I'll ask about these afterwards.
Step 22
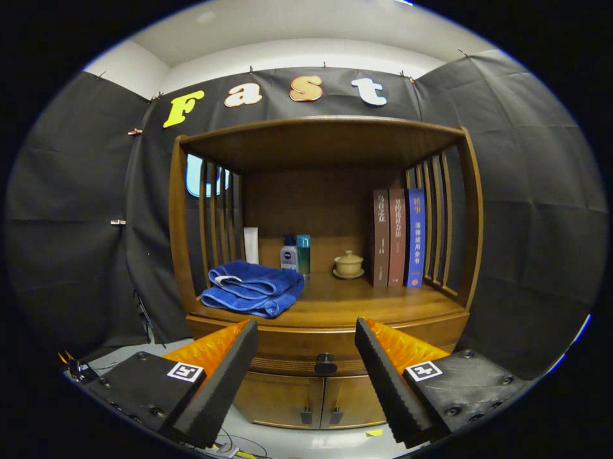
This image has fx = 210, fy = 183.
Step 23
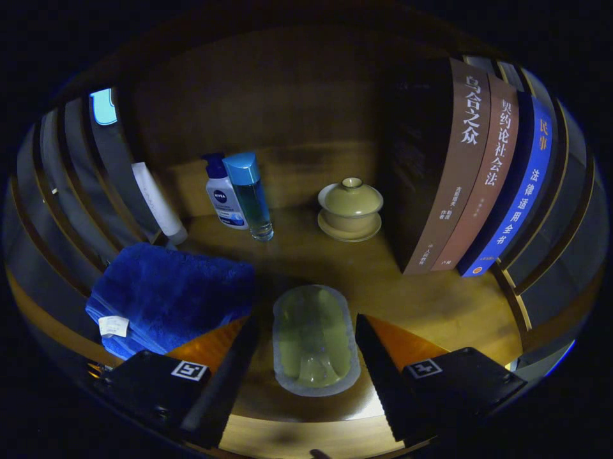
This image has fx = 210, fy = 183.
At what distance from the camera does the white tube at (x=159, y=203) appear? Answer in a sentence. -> The camera is separated from the white tube at (x=159, y=203) by 25.0 cm.
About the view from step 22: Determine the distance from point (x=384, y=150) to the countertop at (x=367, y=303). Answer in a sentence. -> Measured in 3D, the distance from point (x=384, y=150) to the countertop at (x=367, y=303) is 38.9 cm.
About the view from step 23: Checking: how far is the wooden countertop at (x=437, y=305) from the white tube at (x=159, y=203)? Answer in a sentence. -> As the crow flies, the wooden countertop at (x=437, y=305) to the white tube at (x=159, y=203) is 39.3 cm.
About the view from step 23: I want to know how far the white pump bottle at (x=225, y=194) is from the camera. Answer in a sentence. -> Seen from the camera, the white pump bottle at (x=225, y=194) lies at a depth of 26.5 cm.
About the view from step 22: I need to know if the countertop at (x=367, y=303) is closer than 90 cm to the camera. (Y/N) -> Y
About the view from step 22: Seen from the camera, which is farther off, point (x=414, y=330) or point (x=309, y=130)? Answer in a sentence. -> Looking at point (x=414, y=330) and point (x=309, y=130), the one further back is point (x=309, y=130).
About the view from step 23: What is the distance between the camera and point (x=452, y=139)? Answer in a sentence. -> The depth of point (x=452, y=139) is 10.7 cm.
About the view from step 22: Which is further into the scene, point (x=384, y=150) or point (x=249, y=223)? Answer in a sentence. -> Between point (x=384, y=150) and point (x=249, y=223), the one lying at greater depth is point (x=249, y=223).
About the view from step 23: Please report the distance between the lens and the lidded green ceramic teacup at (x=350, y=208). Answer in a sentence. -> By my estimate, the lidded green ceramic teacup at (x=350, y=208) is 23.5 cm from the camera.
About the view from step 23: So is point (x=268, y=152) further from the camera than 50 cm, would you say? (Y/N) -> N
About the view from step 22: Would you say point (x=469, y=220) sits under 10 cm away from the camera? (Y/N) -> N
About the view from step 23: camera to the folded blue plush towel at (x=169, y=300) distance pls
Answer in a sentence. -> The distance from the camera to the folded blue plush towel at (x=169, y=300) is 15.2 cm.
